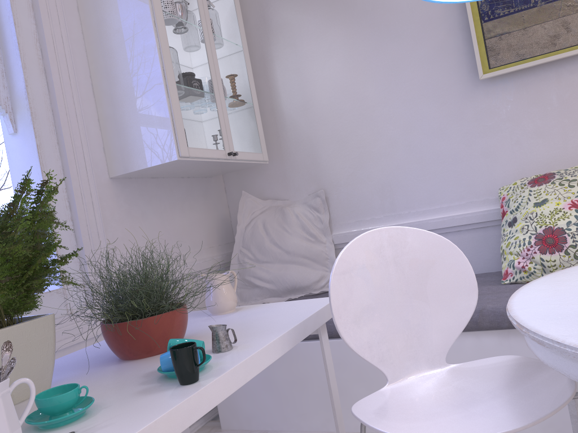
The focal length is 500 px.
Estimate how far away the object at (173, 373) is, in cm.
111.7
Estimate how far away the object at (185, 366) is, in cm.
102.9
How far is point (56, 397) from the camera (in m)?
0.916
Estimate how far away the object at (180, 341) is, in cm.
114.0
